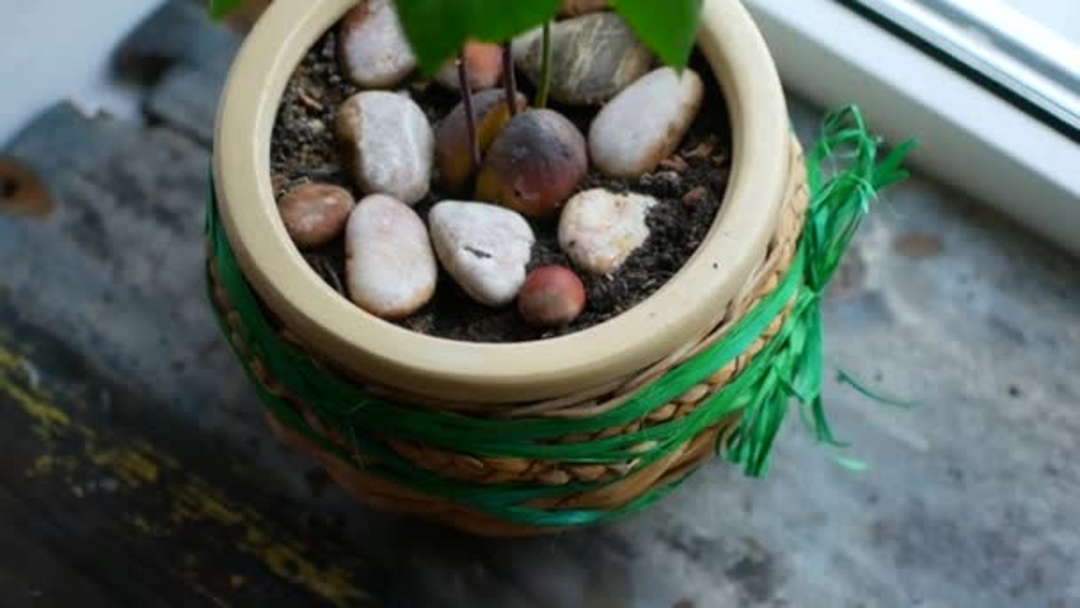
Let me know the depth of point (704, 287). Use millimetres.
500 millimetres

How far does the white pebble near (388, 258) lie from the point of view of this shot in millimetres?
526 millimetres

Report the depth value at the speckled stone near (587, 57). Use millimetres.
558 millimetres

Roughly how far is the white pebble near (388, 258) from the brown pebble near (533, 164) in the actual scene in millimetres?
49 millimetres

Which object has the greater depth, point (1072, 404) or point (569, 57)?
Point (1072, 404)

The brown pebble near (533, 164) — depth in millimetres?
538 millimetres

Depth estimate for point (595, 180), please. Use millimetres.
555 millimetres

